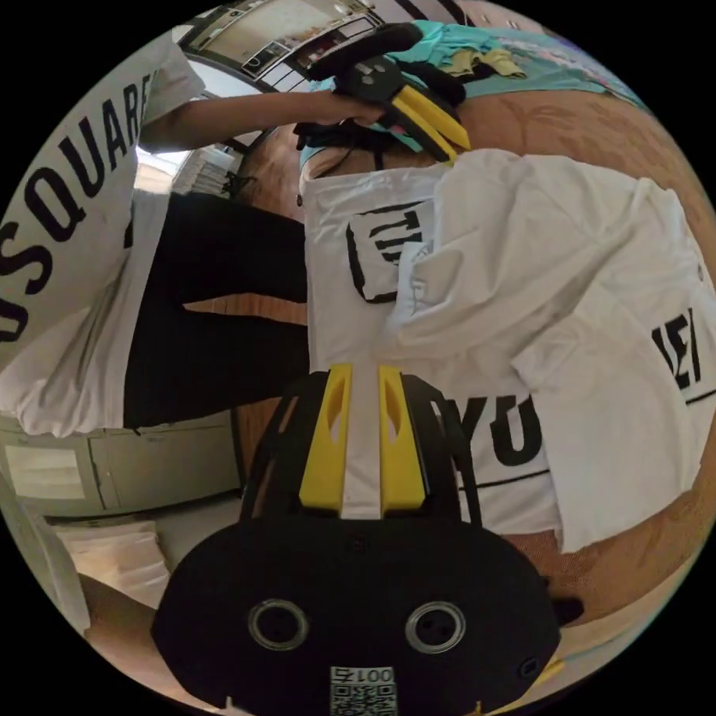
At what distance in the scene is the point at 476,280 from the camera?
7.39 inches

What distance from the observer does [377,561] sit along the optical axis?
0.037 meters

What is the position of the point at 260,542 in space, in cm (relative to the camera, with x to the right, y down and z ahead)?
(-2.5, 4.6, 4.0)

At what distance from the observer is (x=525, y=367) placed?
181mm

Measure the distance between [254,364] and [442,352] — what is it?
28.9cm

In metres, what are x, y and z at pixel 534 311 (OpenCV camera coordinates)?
(0.168, -0.047, 0.168)

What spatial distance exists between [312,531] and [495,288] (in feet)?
0.748

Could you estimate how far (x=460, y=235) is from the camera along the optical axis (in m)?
0.196

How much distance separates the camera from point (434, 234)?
8.38 inches

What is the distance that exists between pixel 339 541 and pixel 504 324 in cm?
21.8

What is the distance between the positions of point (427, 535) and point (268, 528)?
4.1cm

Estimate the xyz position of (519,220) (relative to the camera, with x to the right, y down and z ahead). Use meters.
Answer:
(0.166, -0.145, 0.166)

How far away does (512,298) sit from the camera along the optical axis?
0.176 metres

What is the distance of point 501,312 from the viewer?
0.183 meters

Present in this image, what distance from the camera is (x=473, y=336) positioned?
20.0 centimetres

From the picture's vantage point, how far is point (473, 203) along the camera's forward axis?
0.188m

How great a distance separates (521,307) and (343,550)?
22.8 centimetres
